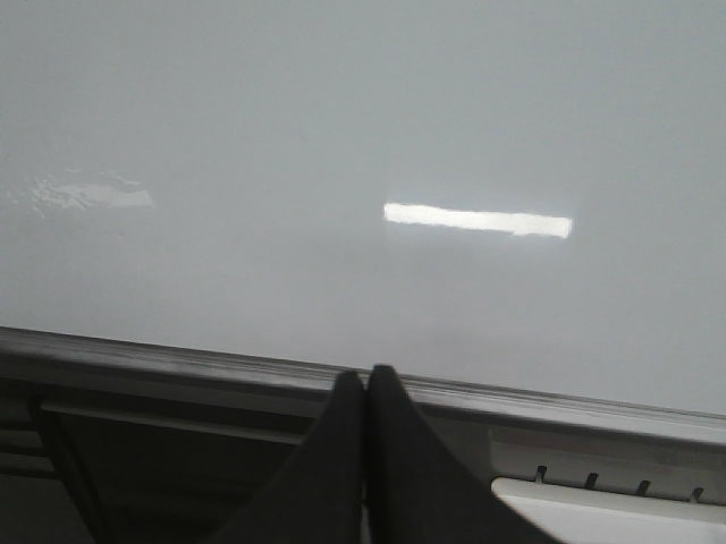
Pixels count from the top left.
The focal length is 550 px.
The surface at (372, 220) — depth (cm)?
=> It's 36.5 centimetres away.
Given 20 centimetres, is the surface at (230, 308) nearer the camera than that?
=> No.
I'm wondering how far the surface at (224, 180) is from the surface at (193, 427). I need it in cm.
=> About 23.3 centimetres.
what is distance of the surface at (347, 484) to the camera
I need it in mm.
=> The camera is 74 millimetres from the surface at (347, 484).
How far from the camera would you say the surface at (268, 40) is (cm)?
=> Close to 36.6 centimetres.
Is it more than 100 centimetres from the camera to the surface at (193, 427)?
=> No.
